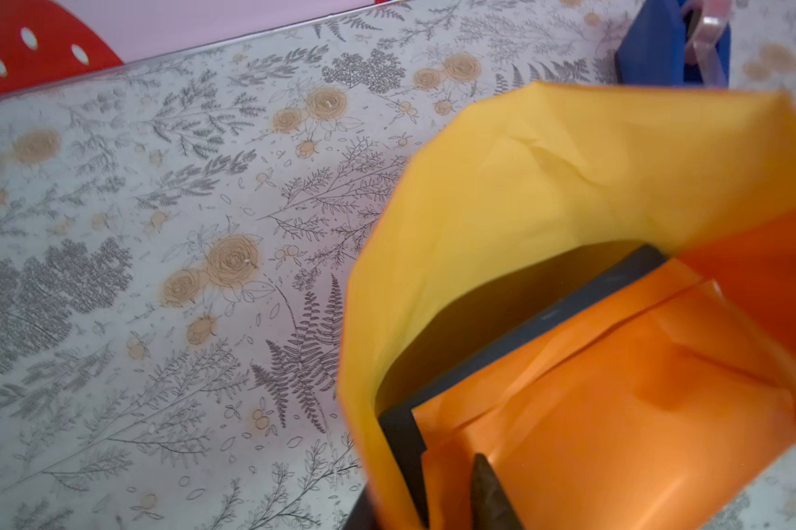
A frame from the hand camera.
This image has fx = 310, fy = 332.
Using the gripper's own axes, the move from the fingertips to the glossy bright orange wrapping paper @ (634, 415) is 0.063 metres right, 0.010 metres up and 0.009 metres forward.
